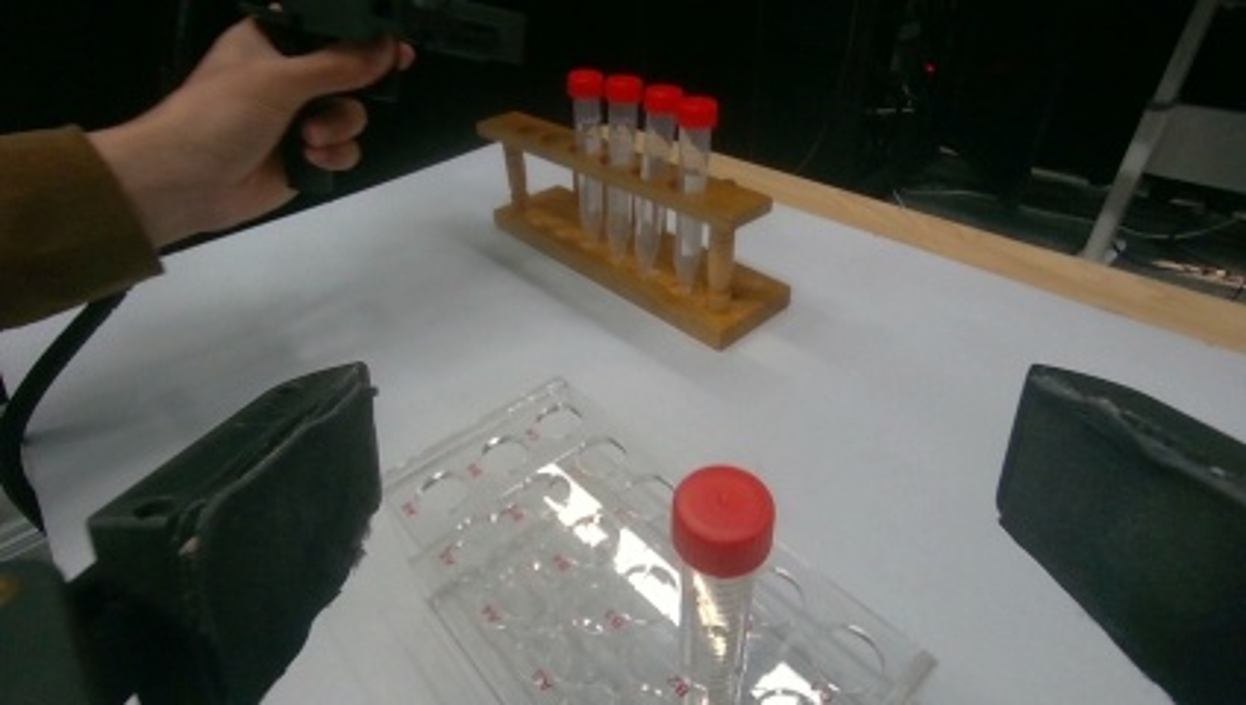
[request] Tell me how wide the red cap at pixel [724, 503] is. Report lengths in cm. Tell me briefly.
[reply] The width of the red cap at pixel [724, 503] is 2.0cm.
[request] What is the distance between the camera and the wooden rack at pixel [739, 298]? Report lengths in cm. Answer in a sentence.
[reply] The camera is separated from the wooden rack at pixel [739, 298] by 39.2cm.
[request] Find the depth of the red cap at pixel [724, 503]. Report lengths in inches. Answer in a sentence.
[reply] The red cap at pixel [724, 503] appears at a camera distance of 5.1in.
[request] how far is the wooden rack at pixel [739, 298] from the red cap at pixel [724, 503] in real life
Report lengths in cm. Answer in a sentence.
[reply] The red cap at pixel [724, 503] and the wooden rack at pixel [739, 298] sit about 27.5cm from each other.
